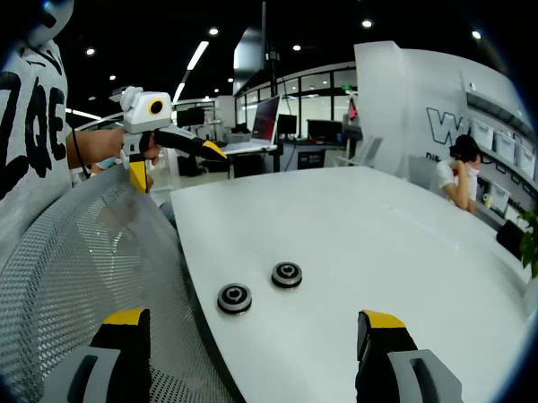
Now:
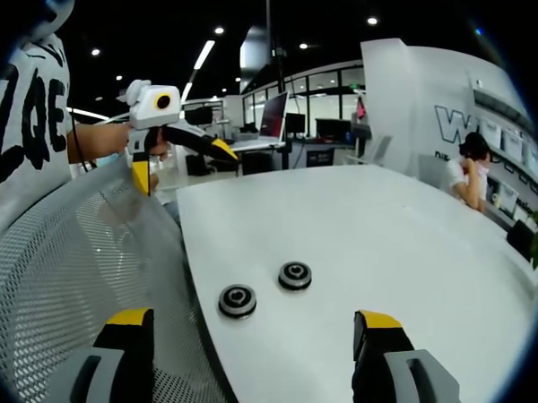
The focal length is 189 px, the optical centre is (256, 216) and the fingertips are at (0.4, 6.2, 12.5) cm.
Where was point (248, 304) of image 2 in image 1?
[245, 301]
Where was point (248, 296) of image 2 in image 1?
[244, 294]
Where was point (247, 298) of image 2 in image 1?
[244, 296]
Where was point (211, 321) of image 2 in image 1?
[210, 318]
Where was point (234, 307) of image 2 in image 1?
[232, 304]
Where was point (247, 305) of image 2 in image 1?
[243, 303]
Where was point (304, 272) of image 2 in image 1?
[295, 272]
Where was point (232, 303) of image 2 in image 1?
[230, 300]
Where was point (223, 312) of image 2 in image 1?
[222, 308]
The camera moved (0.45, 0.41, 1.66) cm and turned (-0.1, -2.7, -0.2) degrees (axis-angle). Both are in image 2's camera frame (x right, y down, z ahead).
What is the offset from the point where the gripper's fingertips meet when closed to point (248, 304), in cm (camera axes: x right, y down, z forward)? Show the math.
In image 1: (245, 301)
Lens distortion: small
With the camera's turn undone = (245, 301) rotated by (0.1, 2.7, 0.2) degrees = (254, 300)
Disparity in x = 254 - 248 = 6 px, too small to triangulate
Depth by eye ~ 19.1 cm
Right of the camera ~ -0.8 cm
Down from the camera ~ 9.7 cm
Offset = (right, down, depth) - fingertips = (-0.8, 9.7, 19.1) - (0.4, 6.2, 12.5) = (-1.2, 3.5, 6.6) cm
Would the fingertips close on that exact spot? no
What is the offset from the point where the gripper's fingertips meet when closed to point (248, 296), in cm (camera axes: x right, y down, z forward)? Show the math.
In image 1: (244, 294)
Lens distortion: small
With the camera's turn undone = (244, 294) rotated by (0.1, 2.7, 0.2) degrees = (253, 293)
Disparity in x = 253 - 248 = 5 px, too small to triangulate
Depth by eye ~ 19.9 cm
Right of the camera ~ -0.8 cm
Down from the camera ~ 9.1 cm
Offset = (right, down, depth) - fingertips = (-0.8, 9.1, 19.9) - (0.4, 6.2, 12.5) = (-1.2, 2.9, 7.4) cm
Would the fingertips close on that exact spot? no
